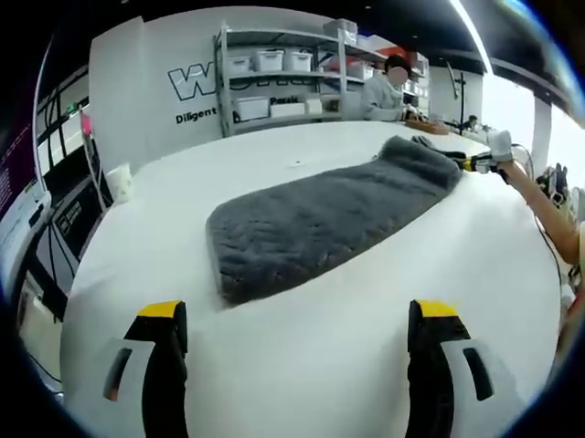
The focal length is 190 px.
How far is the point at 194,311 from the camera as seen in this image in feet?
0.430

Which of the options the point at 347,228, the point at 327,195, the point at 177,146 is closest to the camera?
the point at 347,228

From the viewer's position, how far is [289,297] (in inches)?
5.66

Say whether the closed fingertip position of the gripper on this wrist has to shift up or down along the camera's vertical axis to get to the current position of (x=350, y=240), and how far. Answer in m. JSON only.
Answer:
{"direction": "up", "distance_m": 0.029}

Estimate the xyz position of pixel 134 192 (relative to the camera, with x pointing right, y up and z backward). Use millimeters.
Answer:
(-428, 69, -380)

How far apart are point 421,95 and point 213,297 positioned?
5.035 m

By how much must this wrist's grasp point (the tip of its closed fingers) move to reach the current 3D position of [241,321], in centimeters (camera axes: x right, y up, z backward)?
(-3.8, -2.6, -0.1)

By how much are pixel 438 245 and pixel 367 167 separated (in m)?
0.218

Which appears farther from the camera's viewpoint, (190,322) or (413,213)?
(413,213)

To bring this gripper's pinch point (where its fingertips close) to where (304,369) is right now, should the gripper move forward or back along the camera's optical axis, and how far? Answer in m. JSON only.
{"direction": "back", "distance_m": 0.029}

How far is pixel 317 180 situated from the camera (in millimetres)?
308

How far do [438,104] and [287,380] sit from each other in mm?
6090

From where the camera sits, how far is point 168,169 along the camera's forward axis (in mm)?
514

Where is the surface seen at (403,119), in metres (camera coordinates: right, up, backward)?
(0.847, 0.784, -1.204)

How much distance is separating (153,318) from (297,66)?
2416 mm

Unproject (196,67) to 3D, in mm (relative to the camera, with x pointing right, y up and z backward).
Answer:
(-1230, 1862, -1602)

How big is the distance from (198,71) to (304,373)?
2.751 metres

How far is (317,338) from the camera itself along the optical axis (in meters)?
0.113

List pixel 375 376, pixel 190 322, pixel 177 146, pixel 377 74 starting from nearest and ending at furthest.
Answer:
pixel 375 376, pixel 190 322, pixel 377 74, pixel 177 146

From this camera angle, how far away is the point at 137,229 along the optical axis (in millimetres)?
237

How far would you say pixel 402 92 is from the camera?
1.210 meters

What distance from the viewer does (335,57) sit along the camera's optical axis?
2.277m

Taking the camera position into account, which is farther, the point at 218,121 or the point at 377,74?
the point at 218,121

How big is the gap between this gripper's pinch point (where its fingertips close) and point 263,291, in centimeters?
3.5

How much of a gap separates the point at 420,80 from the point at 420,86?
828mm

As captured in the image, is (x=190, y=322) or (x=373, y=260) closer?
(x=190, y=322)

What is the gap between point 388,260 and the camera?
0.166 meters
